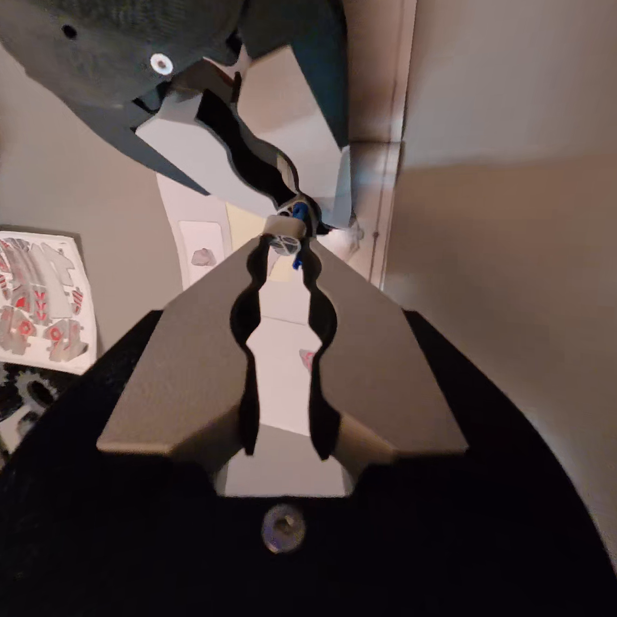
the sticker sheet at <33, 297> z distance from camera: 282 mm
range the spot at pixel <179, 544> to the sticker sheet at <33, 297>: 315 mm
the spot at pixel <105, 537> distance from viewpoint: 50 mm
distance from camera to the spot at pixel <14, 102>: 207 mm
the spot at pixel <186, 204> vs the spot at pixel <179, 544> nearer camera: the spot at pixel <179, 544>
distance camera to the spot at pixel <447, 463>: 66 mm
